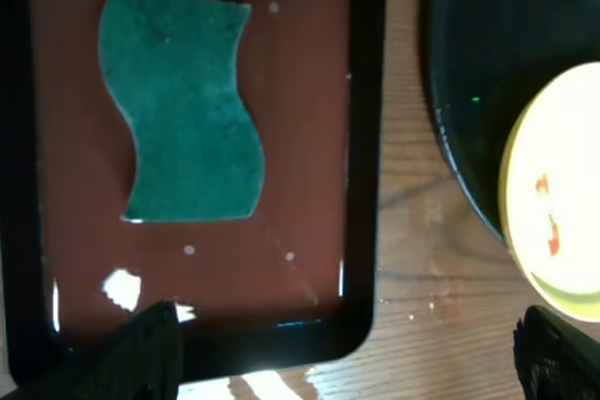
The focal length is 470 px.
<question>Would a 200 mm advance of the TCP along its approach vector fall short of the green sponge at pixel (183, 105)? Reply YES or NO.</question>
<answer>NO</answer>
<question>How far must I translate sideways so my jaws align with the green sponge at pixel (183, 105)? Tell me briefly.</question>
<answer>Looks like 86 mm left.</answer>
